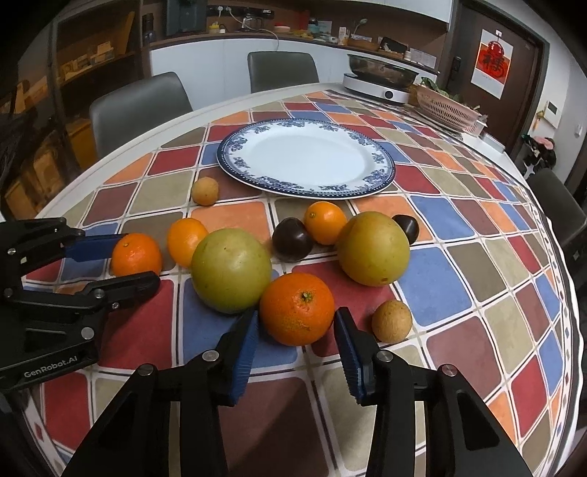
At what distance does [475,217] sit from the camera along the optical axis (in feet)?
0.74

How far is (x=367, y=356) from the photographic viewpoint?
0.248 ft

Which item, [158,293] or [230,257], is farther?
[158,293]

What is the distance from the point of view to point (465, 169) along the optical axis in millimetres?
324

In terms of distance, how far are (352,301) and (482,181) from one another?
1.313ft

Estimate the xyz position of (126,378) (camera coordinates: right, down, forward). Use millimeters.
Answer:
(-107, 79, 95)

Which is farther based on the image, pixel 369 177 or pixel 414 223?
pixel 369 177

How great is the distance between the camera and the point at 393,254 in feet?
0.41

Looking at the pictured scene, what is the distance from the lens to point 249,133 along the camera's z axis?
0.28 m

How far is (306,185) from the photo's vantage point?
212 millimetres

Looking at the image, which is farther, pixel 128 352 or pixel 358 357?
pixel 128 352

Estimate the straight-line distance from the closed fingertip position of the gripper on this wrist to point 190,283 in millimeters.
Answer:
77

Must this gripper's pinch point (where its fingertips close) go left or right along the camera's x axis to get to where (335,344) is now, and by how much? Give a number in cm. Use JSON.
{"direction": "right", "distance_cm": 2.2}

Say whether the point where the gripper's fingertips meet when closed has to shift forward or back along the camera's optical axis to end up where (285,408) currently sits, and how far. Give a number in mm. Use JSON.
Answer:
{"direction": "back", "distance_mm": 29}

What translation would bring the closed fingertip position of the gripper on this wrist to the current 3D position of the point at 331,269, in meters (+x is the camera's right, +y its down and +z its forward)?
(0.023, -0.025, 0.031)

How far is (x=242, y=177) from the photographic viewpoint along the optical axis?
0.20 metres

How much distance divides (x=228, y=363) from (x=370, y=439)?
0.305ft

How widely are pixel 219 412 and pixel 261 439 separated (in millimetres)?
27

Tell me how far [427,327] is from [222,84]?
47.66 inches

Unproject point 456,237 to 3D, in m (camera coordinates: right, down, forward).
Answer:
(0.169, -0.017, 0.197)

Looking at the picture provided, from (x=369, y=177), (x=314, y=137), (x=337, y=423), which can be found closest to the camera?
(x=337, y=423)

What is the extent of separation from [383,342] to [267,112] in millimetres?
435

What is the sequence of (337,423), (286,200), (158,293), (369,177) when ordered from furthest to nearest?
(369,177) > (286,200) > (158,293) > (337,423)

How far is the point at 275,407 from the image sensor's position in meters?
0.10

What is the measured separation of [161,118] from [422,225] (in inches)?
33.04

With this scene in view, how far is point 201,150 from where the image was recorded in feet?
0.87

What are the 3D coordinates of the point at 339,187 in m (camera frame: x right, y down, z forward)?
(0.040, -0.062, 0.206)
